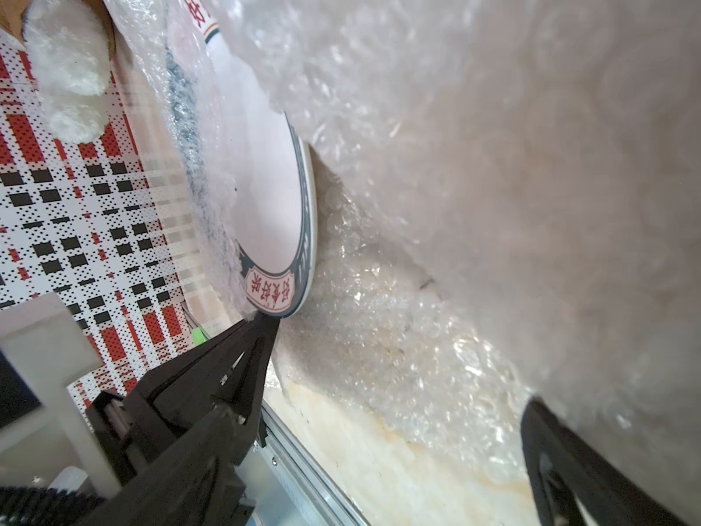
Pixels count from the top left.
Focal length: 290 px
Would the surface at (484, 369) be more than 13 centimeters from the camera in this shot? Nope.
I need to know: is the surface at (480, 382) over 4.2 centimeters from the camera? Yep.
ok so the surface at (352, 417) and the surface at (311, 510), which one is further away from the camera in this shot The surface at (311, 510) is the more distant one.
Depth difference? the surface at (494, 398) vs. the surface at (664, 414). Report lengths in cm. That's about 3.5 centimeters.
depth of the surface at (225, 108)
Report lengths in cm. Around 18.3 centimeters.
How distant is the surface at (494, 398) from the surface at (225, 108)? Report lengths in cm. Somewhere around 20.0 centimeters.
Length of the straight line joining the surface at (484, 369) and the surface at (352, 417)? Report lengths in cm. Around 12.0 centimeters.
